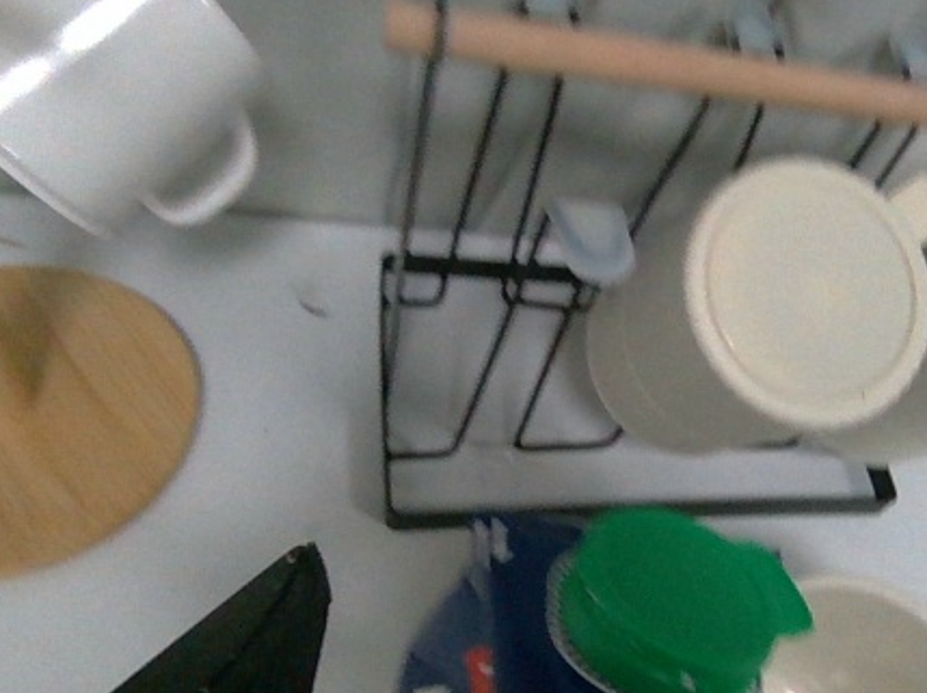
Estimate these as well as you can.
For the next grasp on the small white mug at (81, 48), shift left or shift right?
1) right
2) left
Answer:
2)
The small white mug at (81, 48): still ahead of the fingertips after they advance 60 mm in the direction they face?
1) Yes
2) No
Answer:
1)
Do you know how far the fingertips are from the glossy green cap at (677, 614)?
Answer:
17 mm
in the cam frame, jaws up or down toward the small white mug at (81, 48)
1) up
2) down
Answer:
1)
